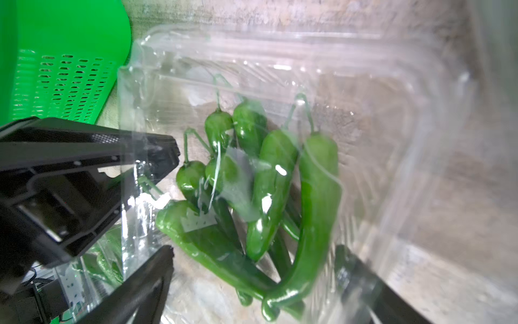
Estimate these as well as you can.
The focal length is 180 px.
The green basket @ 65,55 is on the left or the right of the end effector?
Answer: left
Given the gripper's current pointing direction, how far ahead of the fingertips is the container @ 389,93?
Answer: approximately 3.8 cm
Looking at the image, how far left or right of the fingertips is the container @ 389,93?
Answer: right 7.2 cm
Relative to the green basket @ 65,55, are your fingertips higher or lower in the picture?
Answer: lower
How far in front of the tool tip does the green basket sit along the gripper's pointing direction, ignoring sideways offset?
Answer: approximately 11.2 cm
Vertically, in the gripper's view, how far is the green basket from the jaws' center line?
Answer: up 9.0 cm
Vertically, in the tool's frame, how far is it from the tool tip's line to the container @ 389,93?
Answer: up 7.2 cm
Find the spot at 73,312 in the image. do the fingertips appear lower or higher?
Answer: higher
